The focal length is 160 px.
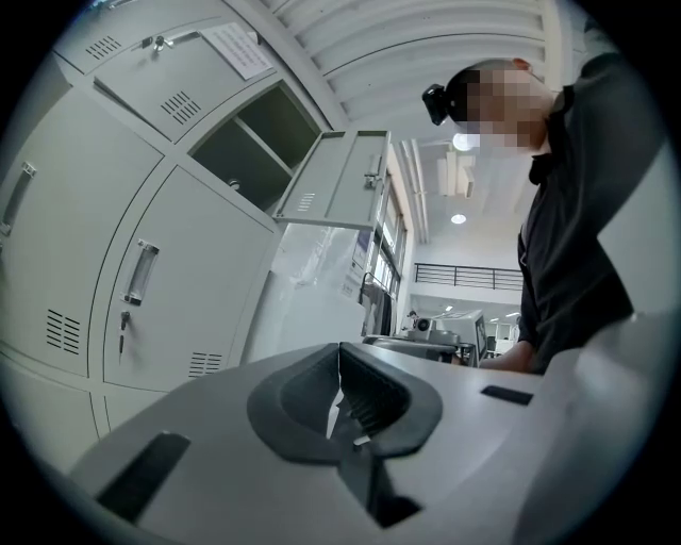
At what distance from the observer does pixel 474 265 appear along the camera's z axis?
445.2 cm

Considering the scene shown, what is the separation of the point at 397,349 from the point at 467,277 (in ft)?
20.178

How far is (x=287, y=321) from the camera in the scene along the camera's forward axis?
0.379 meters

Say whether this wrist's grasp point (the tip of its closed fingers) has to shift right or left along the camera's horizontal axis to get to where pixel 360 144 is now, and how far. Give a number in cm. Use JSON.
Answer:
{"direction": "right", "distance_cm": 5.9}

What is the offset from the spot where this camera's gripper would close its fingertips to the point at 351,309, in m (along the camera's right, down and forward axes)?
(0.038, 0.095, 0.490)

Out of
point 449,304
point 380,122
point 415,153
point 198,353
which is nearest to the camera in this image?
point 198,353

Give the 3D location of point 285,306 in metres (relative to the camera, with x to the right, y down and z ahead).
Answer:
(-0.134, 0.089, 0.384)

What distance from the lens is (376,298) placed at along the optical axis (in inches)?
76.43

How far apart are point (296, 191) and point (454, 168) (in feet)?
16.170

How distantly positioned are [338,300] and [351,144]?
0.518 meters

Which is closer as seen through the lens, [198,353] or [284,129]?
[198,353]

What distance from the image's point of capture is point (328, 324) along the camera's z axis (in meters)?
0.492

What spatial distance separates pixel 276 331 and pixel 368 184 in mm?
436

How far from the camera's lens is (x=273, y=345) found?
0.362 m

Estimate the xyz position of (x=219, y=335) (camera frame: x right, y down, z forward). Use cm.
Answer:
(-25.8, 14.1, 28.5)

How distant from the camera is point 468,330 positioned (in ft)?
0.514

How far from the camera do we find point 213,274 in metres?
0.275

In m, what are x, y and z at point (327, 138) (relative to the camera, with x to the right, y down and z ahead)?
(-0.045, -0.486, 0.495)

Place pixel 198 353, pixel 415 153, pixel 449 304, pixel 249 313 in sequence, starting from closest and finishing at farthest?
pixel 198 353, pixel 249 313, pixel 415 153, pixel 449 304

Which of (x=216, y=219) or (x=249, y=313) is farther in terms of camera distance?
(x=249, y=313)

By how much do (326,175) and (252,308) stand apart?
0.402 m

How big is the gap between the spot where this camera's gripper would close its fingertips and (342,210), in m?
0.320

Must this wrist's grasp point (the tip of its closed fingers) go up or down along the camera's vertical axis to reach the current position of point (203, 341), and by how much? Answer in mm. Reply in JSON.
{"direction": "down", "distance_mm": 92}

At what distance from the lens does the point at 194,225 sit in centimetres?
23.4

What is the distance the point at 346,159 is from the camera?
0.415 m

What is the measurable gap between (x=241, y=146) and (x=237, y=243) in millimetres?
335

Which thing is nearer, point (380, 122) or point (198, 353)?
point (198, 353)
